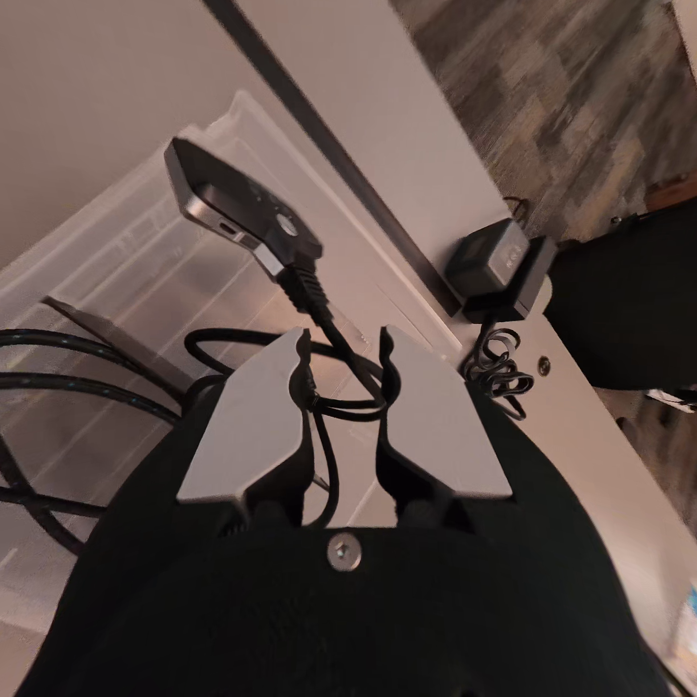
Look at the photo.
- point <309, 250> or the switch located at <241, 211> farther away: Point <309, 250>.
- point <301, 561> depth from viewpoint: 4.9 centimeters.
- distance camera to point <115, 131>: 21.3 centimeters.
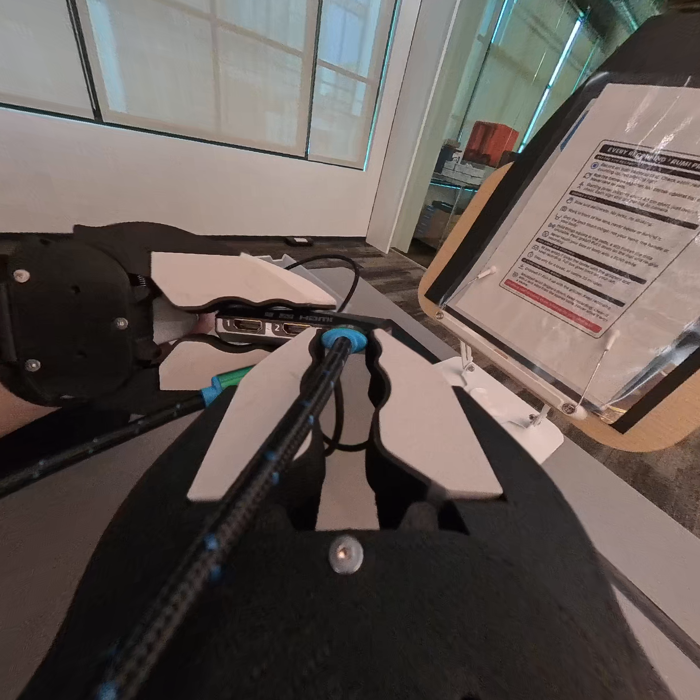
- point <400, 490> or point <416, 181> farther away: Point <416, 181>.
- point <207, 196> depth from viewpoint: 247.7 centimeters.
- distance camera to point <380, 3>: 245.1 centimeters.
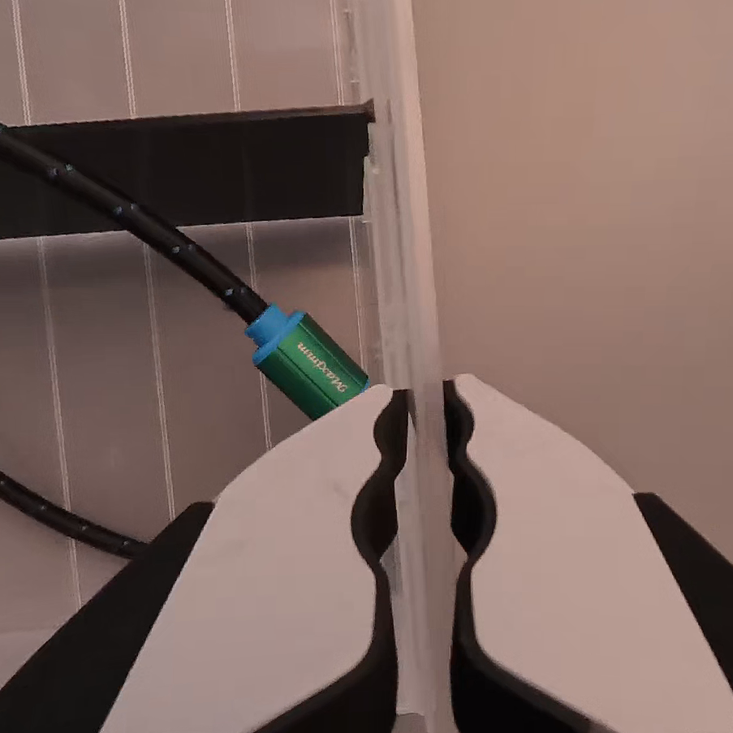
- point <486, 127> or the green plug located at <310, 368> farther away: Point <486, 127>.
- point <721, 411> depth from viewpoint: 22.6 centimeters.
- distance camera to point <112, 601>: 8.1 centimeters.
